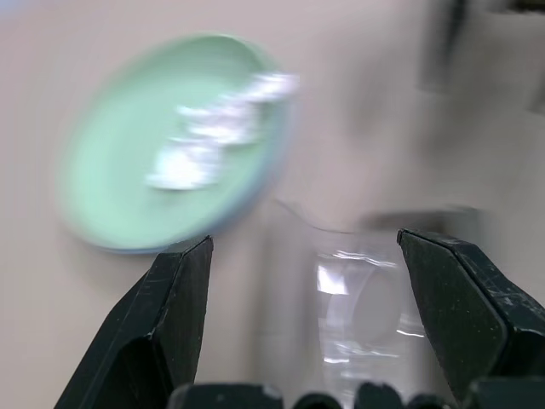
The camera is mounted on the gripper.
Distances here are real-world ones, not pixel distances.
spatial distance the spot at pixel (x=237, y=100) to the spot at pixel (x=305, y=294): 15.1 cm
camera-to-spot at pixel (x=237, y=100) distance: 25.4 cm
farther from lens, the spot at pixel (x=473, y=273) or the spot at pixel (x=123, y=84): The spot at pixel (x=123, y=84)
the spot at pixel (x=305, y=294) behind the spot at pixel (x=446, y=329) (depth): 11.8 cm
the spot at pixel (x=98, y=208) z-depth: 26.2 cm
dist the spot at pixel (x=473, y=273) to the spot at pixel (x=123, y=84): 32.5 cm
